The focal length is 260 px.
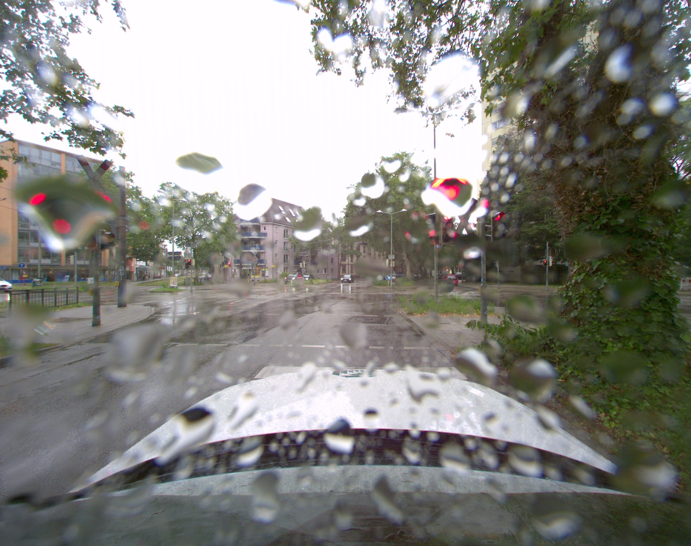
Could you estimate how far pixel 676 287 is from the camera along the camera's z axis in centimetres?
2107

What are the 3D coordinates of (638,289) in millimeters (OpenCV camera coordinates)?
(24513, 1472, 21995)

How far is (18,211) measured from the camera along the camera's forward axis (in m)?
41.5

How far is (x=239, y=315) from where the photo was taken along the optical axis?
903 cm

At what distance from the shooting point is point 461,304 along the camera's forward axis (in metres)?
10.6

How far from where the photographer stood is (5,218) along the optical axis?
4272cm

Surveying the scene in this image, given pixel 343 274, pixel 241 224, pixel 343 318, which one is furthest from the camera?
pixel 343 274

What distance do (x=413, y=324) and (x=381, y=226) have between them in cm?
3202

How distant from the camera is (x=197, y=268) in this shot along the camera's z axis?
3791 cm

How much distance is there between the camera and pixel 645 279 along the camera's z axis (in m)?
21.9

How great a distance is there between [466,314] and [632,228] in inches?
1016

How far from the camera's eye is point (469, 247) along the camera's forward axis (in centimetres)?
702

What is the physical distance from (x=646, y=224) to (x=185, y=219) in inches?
1962

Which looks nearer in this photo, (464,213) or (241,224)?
(464,213)

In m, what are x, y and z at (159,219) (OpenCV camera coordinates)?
(-22.68, -6.10, 30.66)

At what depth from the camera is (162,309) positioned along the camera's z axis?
39.0 ft

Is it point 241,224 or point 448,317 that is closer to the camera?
point 448,317

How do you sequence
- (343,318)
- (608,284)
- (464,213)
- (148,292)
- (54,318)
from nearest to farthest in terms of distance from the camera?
(464,213) < (343,318) < (54,318) < (148,292) < (608,284)

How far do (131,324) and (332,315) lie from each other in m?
6.22

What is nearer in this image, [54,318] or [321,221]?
[54,318]

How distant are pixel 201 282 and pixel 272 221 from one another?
2063 centimetres

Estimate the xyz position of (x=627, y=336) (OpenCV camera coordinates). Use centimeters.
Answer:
(675, 157, 629)

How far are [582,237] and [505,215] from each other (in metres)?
25.3
